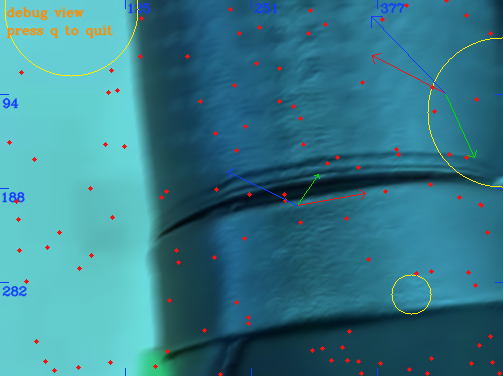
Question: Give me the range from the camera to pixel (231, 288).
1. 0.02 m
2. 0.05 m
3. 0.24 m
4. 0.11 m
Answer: 4. 0.11 m

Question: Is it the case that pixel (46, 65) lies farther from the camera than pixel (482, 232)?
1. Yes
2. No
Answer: 1. Yes

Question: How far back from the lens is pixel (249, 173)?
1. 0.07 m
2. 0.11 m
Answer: 2. 0.11 m

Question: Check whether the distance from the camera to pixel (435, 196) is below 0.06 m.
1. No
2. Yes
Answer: 1. No

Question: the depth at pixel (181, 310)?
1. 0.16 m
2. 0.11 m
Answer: 2. 0.11 m

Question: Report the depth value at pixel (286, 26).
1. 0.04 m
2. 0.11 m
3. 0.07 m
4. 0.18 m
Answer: 2. 0.11 m

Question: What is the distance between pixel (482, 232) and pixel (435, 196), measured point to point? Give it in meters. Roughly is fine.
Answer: 0.01 m.

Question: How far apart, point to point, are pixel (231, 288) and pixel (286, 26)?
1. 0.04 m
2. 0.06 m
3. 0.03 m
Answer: 1. 0.04 m

